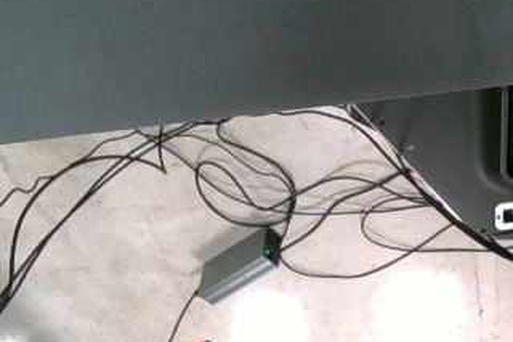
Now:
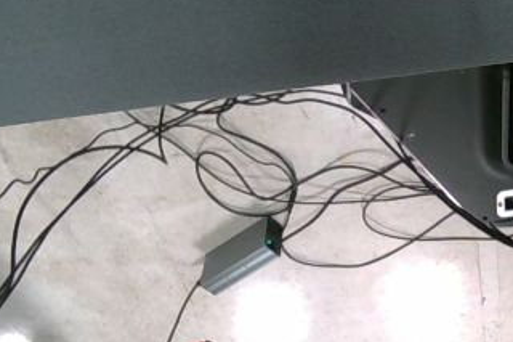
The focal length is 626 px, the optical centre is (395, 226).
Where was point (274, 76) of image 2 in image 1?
[278, 97]
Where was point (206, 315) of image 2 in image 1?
[203, 324]
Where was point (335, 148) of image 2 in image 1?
[335, 159]
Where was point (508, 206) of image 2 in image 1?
[507, 219]
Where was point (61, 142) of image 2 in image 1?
[61, 151]
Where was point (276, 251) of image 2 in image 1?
[274, 261]
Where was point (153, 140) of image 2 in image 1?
[153, 150]
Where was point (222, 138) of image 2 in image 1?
[221, 149]
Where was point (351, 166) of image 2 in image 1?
[351, 177]
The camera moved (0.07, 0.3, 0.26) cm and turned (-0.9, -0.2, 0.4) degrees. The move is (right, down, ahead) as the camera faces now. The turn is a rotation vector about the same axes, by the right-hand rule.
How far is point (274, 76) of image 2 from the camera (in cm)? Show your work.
Same point in image 1: (278, 97)
Lens distortion: small
With the camera's turn undone = (278, 97) rotated by (0.9, 0.2, -0.4) degrees = (279, 88)
Disparity in y = 88 - 76 = 12 px
Pixels from centre = 88 - 226 = -138 px
Depth = (focal length * move down - pixels from centre * move ahead) / disparity = (626 * 0.3 - (-138) * 0.26) / 12 = (187.8 - (-35.88)) / 12 = 223.68 / 12 = 18.6 cm
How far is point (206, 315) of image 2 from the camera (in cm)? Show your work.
Same point in image 1: (203, 324)
Lens distortion: small
With the camera's turn undone = (203, 324) rotated by (0.9, 0.2, -0.4) degrees = (206, 315)
Disparity in x = 206 - 206 = 0 px, too small to triangulate
Depth by eye: about 152.6 cm
